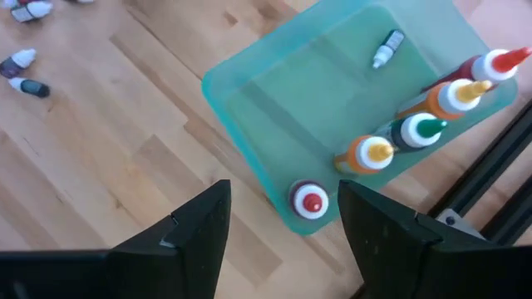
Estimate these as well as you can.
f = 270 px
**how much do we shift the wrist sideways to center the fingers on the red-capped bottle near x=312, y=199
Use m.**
0.028 m right

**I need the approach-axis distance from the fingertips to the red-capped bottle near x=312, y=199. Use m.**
0.097 m

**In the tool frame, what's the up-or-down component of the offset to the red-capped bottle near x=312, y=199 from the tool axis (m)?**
0.062 m down

